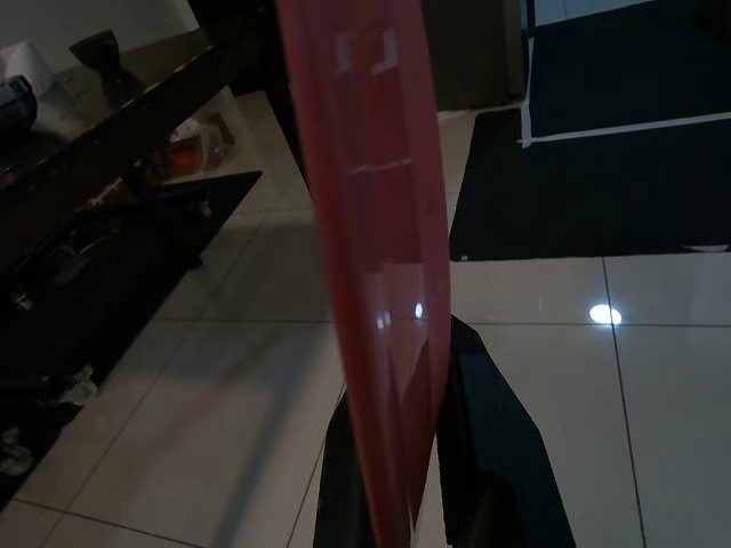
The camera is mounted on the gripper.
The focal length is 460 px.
[request] Estimate the camera's range to the surface at [26, 474]. Roughly is fine.
[reply] 113 cm or so.
[request] how far between the surface at [115, 66] and the surface at [701, 307]
Roughly is fine.
[reply] That's roughly 124 cm.
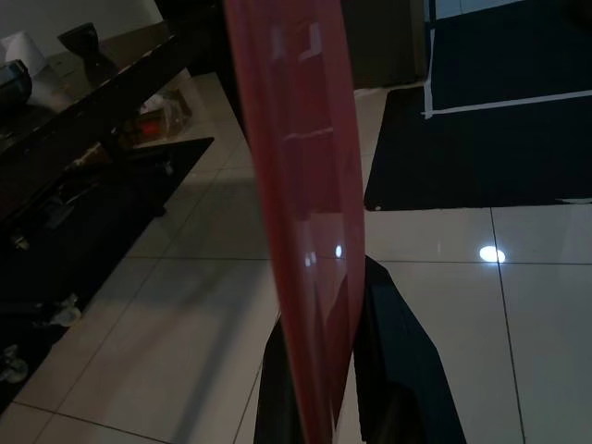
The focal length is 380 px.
[request] Estimate the camera's range to the surface at [376, 351]. Roughly is fine.
[reply] 7 cm or so.
[request] how far between the surface at [477, 256] and the surface at [448, 244]
Roughly is fine.
[reply] That's roughly 8 cm.
